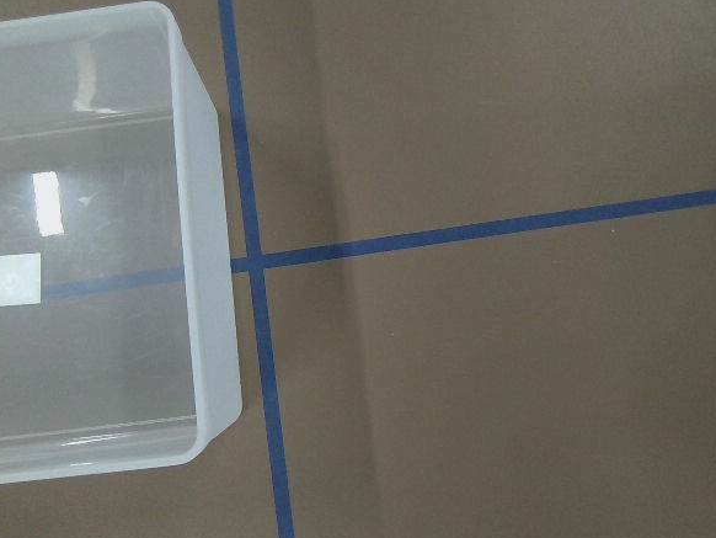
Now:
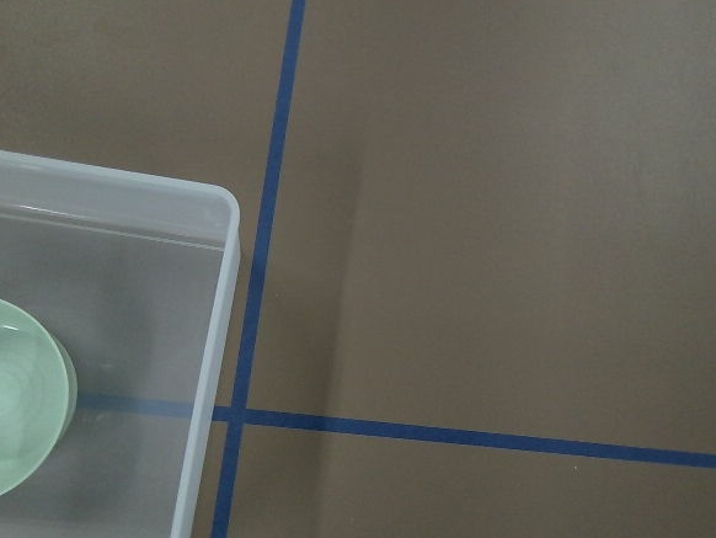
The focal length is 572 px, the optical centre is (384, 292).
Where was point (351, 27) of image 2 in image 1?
out of view
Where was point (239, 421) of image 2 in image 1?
[259, 268]
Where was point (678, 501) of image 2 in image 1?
out of view
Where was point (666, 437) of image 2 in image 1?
[703, 177]
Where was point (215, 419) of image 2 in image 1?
[235, 271]
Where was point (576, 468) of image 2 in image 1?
[611, 231]
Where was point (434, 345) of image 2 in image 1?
[430, 148]
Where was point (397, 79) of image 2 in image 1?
out of view
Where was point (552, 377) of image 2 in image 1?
[561, 147]
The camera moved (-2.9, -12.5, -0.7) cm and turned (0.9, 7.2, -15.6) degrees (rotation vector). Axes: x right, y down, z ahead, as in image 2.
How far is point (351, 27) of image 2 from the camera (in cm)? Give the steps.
Match in image 1: out of view, so can't triangulate
Estimated depth ≈ 42.2 cm
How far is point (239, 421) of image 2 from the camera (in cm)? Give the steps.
Match in image 1: (259, 268)
Lens distortion: small
Corrected for the turn = (259, 268) rotated by (-0.9, -7.2, 15.6) degrees = (193, 232)
Disparity in y = 232 - 421 = -189 px
Pixels from centre = 232 - 292 = -60 px
Depth = (focal length · move down - pixels from centre · move ahead) / disparity = (572 · (-12.5) - (-60) · (-0.7)) / (-189) = (-7150 - 42) / (-189) = -7192 / (-189) = 38.1 cm
